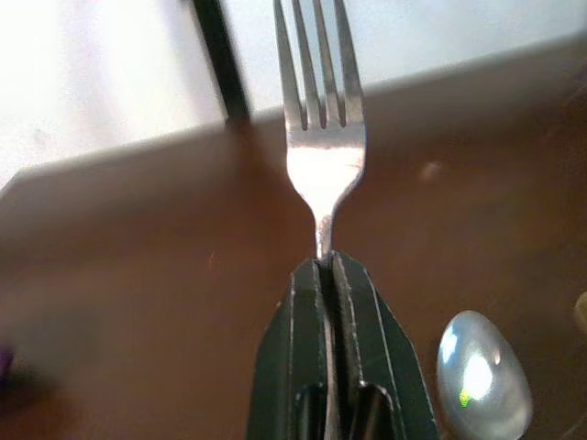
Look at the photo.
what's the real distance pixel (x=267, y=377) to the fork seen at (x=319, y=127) 81 mm
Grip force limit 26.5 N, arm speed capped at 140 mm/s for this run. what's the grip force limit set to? The grip force limit is 26.5 N.
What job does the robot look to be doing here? Picking up or moving cutlery.
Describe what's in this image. A dark gripper holds a silver fork over a brown table, with the shiny rounded end of a spoon at the lower right.
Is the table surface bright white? No, it's dark brown.
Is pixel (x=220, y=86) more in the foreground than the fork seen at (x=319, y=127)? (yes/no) No.
